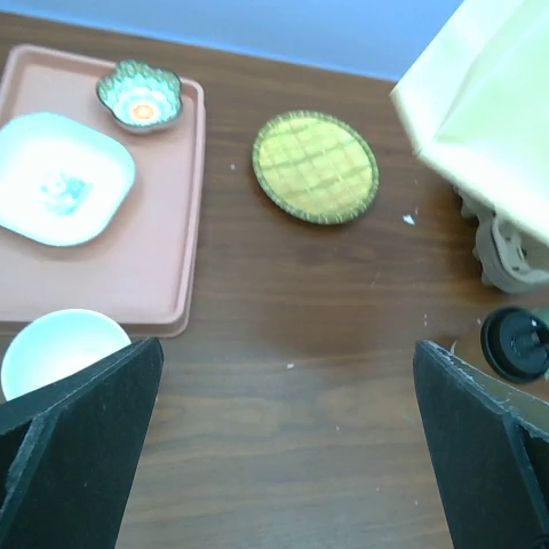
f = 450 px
If you swept your gaze across the photo from one side edge to the other, which edge, right or left, should you start from to reach the lid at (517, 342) as early as possible? Answer in JSON.
=> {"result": "right"}
Which way, left or right, should you tell someone standing behind the camera and facing the same way to turn so the salmon-pink plastic tray at (4, 279) is straight ahead? Answer in JSON.
=> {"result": "left"}
